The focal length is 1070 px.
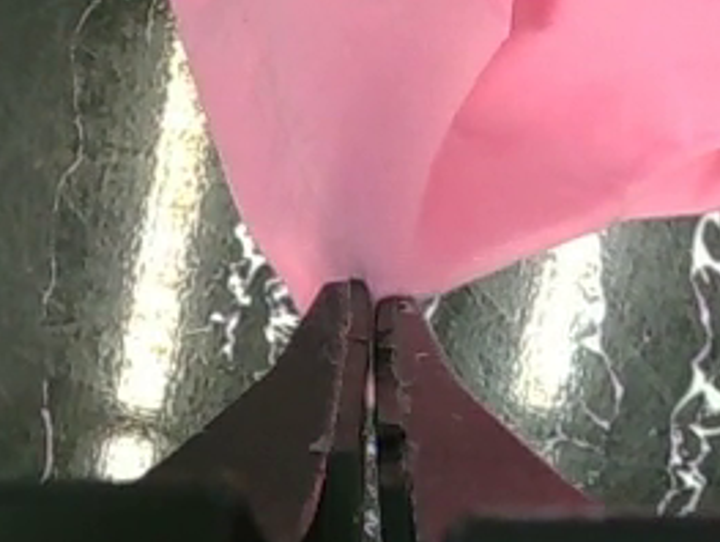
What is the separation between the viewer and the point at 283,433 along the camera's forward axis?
9.2 centimetres

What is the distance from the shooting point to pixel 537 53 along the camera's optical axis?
28.8cm

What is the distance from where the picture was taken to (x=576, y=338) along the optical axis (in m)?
0.354

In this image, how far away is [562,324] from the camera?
35.3cm

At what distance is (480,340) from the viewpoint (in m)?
0.355

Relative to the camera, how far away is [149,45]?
332mm

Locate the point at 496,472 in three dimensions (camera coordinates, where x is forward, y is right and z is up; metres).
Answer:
(0.085, 0.011, -0.016)

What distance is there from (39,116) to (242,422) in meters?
0.268

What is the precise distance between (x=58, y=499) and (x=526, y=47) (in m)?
0.267

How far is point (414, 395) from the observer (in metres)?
0.102

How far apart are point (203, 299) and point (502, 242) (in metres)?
0.121

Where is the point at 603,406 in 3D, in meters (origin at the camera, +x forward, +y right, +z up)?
(0.360, 0.082, -0.045)

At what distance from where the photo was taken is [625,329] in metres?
0.353

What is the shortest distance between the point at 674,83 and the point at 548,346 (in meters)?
0.102

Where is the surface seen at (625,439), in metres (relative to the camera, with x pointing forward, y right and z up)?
(0.364, 0.090, -0.056)

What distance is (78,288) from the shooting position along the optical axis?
0.354 m

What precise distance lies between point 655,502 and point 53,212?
224 millimetres
